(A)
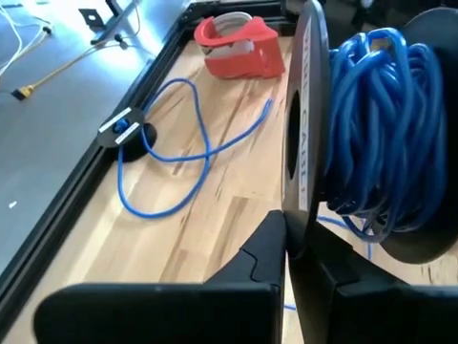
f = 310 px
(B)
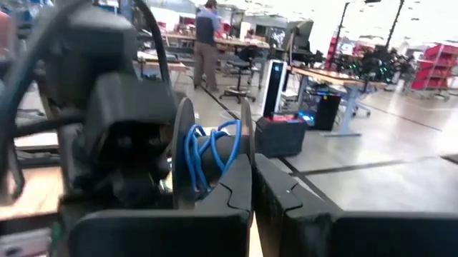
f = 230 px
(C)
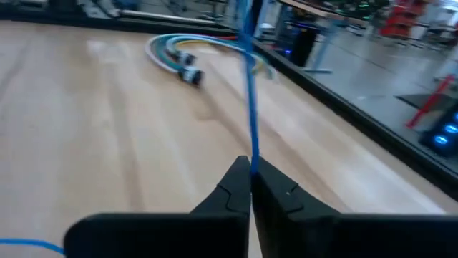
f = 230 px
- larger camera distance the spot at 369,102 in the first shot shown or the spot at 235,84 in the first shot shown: spot at 235,84 in the first shot shown
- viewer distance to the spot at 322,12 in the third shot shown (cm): 262.9
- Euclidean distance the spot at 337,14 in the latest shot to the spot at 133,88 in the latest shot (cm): 303.5
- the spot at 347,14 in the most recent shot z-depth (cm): 274.3
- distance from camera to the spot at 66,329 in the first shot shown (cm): 3.8
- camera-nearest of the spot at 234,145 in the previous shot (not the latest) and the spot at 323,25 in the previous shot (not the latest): spot at 234,145 in the previous shot (not the latest)
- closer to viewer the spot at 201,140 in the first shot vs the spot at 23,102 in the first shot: spot at 201,140 in the first shot
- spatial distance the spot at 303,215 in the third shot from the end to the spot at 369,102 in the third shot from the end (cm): 3.8
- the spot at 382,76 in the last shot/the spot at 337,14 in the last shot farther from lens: spot at 382,76 in the last shot
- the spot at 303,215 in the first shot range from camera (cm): 7.6
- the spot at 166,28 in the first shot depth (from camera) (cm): 259.4
